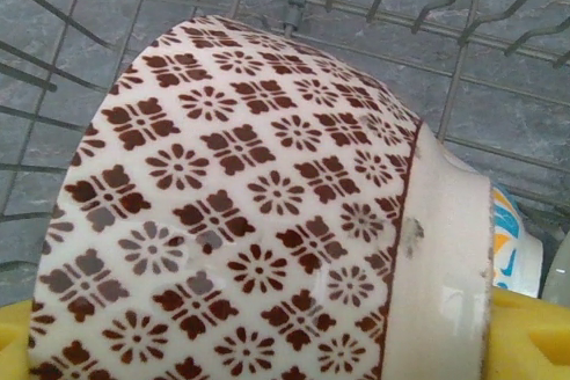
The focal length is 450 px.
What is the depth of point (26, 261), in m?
0.315
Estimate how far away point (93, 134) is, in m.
0.070
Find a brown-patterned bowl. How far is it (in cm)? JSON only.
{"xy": [248, 242], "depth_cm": 6.3}
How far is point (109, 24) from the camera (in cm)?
34.1
